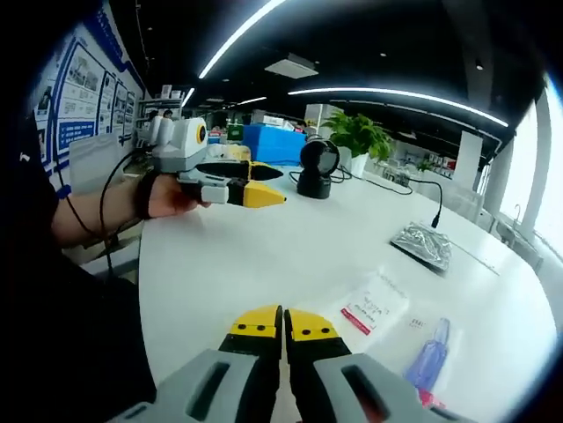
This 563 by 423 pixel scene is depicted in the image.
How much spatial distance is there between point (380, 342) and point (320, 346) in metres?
0.09

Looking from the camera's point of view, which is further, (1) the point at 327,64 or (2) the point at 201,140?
(1) the point at 327,64

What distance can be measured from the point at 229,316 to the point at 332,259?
14.0cm

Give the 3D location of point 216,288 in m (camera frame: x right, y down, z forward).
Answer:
(-0.069, 0.065, 0.151)

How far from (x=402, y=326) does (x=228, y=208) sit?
0.30m

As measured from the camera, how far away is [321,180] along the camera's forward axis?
15.94 inches

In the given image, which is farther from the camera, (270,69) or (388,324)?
(270,69)

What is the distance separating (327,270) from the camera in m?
0.20

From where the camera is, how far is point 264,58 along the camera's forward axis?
290.8 cm

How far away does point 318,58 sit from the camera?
8.801 feet

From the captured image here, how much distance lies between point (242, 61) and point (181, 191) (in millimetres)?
4615

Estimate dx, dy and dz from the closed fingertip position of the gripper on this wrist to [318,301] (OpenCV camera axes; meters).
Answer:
(0.013, 0.022, 0.029)

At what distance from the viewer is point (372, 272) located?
0.669 feet

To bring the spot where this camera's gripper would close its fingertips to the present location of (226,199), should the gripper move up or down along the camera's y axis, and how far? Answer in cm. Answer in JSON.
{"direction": "up", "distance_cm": 7.5}

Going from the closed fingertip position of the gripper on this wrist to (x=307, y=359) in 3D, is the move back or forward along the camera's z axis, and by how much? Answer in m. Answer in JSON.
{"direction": "back", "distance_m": 0.070}

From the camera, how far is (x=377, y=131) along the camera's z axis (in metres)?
0.71

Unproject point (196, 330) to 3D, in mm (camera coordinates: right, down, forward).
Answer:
(-72, 85, 107)

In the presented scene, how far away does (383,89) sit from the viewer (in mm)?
3062

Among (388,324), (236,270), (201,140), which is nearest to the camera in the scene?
(388,324)

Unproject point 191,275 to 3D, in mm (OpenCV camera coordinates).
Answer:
(-98, 57, 156)

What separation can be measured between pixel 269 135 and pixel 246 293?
0.60 meters

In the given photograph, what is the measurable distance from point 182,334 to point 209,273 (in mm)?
72

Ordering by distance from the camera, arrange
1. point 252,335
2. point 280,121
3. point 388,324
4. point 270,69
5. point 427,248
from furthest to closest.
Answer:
point 270,69 > point 280,121 > point 427,248 > point 388,324 > point 252,335

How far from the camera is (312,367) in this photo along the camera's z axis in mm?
52

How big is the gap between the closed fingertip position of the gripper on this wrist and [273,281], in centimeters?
5.6

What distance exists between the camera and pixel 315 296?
0.534 feet
